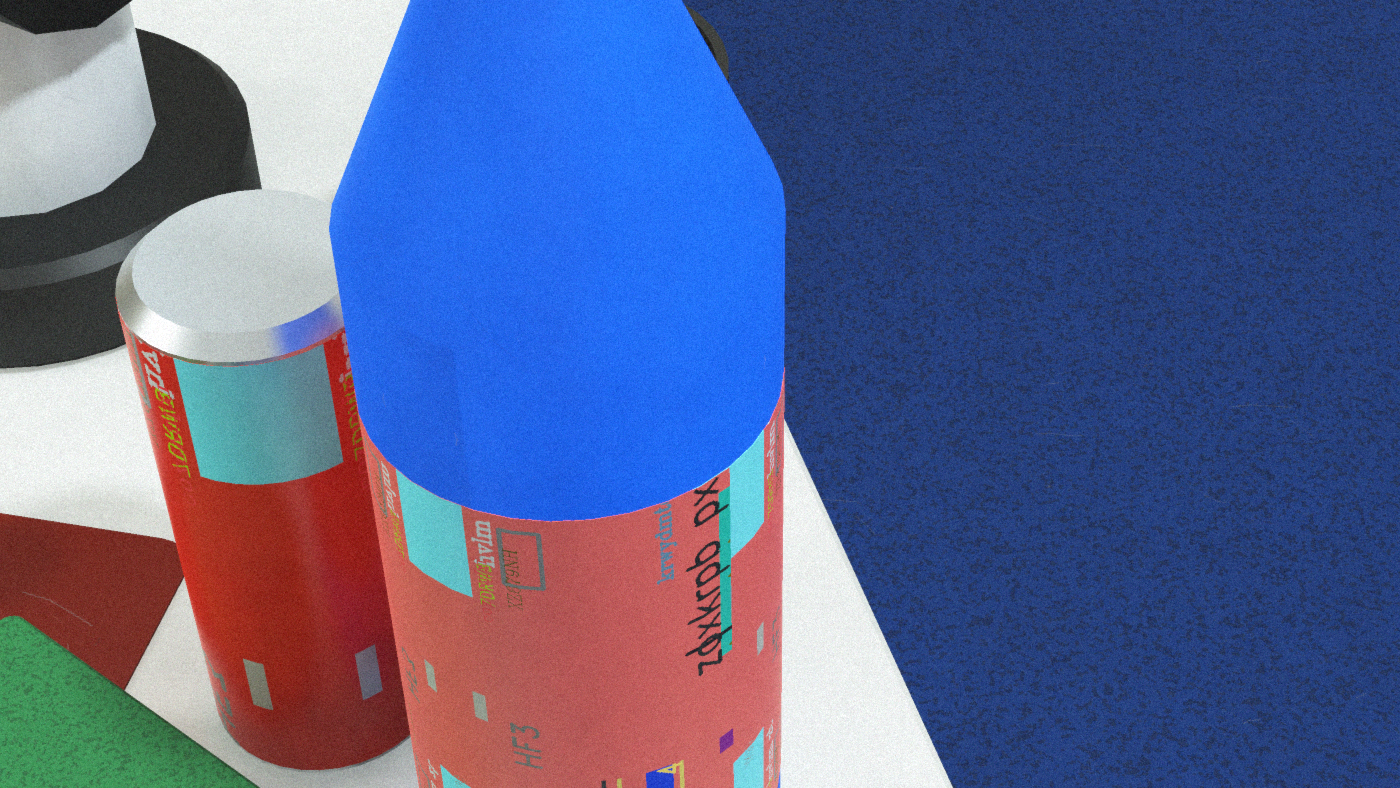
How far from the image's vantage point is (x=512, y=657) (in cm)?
40.7

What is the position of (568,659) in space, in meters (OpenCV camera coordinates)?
(-0.023, 0.047, 0.405)

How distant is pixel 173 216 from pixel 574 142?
151 mm

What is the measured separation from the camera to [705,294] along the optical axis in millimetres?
363

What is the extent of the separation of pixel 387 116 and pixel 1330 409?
1.640 m

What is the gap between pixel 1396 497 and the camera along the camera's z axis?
1822 mm

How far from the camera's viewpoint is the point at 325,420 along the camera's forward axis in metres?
0.459

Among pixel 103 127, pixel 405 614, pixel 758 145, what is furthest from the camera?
pixel 103 127

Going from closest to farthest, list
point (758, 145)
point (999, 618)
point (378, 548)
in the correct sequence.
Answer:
1. point (758, 145)
2. point (378, 548)
3. point (999, 618)

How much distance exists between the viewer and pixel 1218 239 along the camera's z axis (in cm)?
206.3

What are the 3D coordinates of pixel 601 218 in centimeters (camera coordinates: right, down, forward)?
(-1.5, -2.7, 35.1)

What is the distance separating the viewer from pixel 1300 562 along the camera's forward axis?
177.3 cm

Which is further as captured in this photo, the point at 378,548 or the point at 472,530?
the point at 378,548

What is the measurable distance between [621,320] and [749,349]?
0.098 feet

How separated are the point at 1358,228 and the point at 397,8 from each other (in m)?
1.476

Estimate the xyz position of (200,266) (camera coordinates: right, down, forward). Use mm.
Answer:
(-99, -25, 457)

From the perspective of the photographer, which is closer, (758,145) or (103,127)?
(758,145)

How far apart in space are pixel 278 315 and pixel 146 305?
26mm

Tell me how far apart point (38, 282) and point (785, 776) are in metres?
0.244

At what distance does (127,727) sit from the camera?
49.1cm

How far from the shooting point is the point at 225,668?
51.2cm

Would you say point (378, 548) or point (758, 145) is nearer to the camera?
point (758, 145)

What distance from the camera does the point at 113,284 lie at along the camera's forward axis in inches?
24.62
